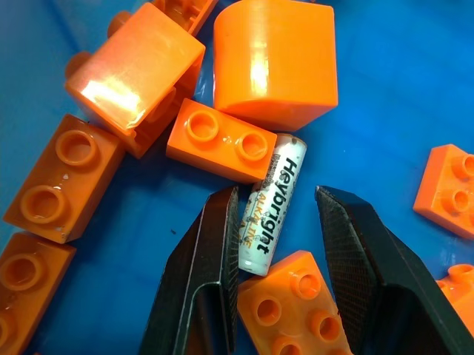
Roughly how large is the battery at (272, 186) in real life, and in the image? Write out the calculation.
Physical size ≈ 5.0 cm
Edge pixels: (246, 272), (289, 135)
Size in the image = sqrt((289 - 246)^2 + (272 - 135)^2) = 144 px
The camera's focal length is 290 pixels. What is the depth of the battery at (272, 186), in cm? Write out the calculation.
Distance from the camera = focal length * physical size / size in the image = 290 * 5.0 / 144 = 10.1 cm
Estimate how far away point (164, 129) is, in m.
0.103
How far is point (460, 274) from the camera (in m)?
0.121
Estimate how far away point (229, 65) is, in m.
0.089
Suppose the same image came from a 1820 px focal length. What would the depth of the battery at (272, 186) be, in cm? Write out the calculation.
Distance from the camera = focal length * physical size / size in the image = 1820 * 5.0 / 144 = 63.2 cm
